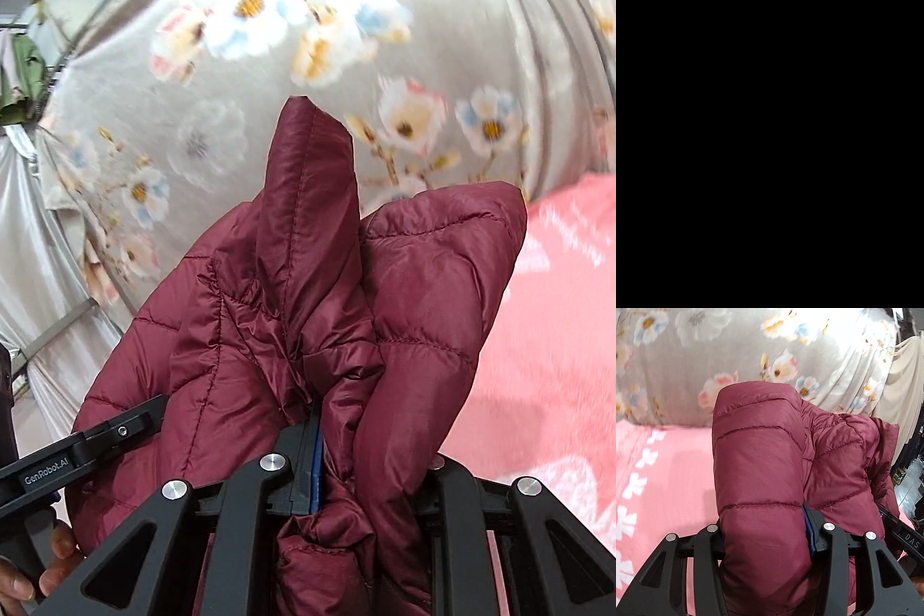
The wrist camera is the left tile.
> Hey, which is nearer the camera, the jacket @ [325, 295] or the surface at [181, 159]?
That's the jacket @ [325, 295].
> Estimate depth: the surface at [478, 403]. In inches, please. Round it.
14 inches, roughly.
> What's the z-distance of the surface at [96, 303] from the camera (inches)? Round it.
I'd estimate 34 inches.
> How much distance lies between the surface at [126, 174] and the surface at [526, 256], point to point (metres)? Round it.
About 0.97 metres.
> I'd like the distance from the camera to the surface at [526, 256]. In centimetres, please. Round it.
I'd estimate 54 centimetres.
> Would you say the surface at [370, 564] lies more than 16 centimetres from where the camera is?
no
